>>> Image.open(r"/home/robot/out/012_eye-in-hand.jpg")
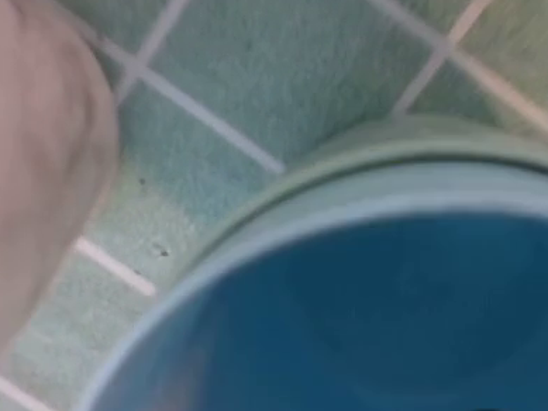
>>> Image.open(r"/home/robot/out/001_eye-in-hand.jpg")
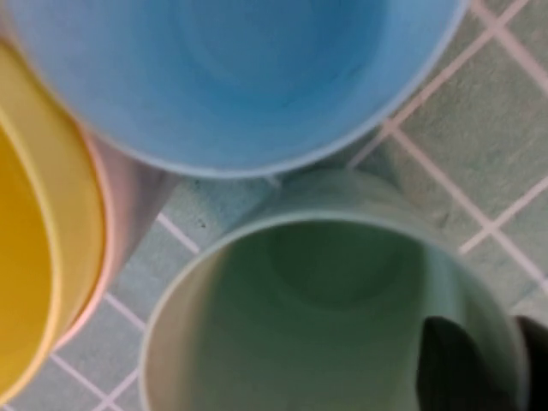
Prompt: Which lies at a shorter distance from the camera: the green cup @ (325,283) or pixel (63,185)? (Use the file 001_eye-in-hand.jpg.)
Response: Pixel (63,185)

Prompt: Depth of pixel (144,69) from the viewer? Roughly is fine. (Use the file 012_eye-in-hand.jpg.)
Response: 174 mm

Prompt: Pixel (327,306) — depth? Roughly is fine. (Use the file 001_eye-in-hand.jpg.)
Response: 184 mm

